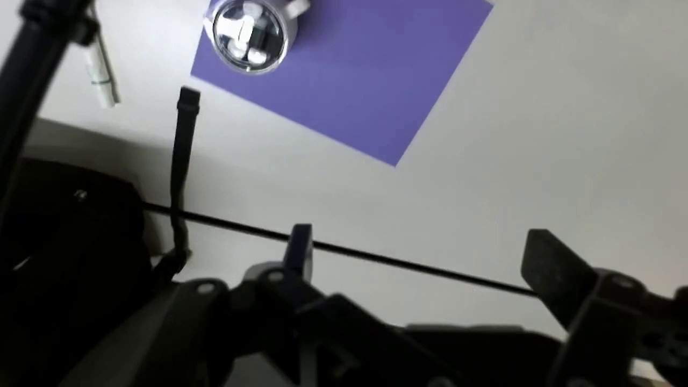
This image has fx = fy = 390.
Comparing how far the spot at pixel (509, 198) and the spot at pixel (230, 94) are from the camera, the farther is the spot at pixel (509, 198).
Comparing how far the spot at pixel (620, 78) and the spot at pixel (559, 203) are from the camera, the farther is the spot at pixel (559, 203).
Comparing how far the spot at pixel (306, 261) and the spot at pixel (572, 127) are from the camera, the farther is the spot at pixel (572, 127).
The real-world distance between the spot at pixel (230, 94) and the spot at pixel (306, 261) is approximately 49.0 cm.
